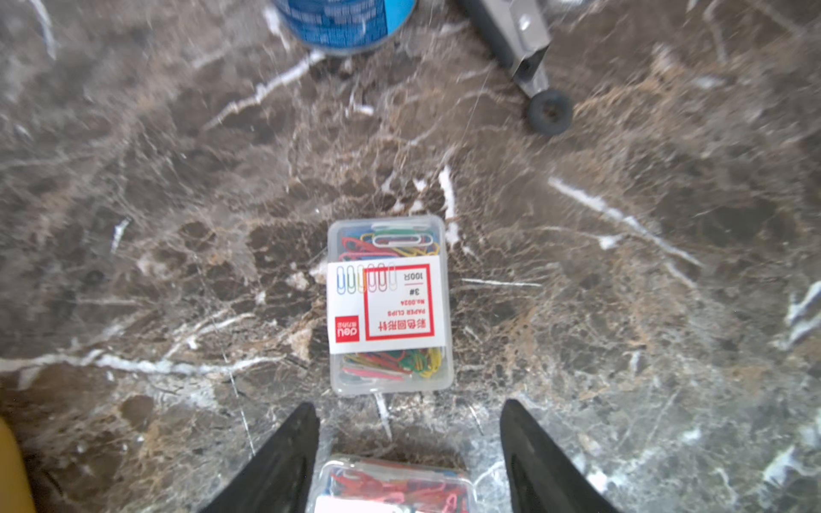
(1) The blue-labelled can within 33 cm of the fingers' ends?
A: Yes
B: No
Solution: A: Yes
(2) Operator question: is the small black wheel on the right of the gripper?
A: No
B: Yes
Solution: B: Yes
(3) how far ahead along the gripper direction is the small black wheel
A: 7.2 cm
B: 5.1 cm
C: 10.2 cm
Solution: C: 10.2 cm
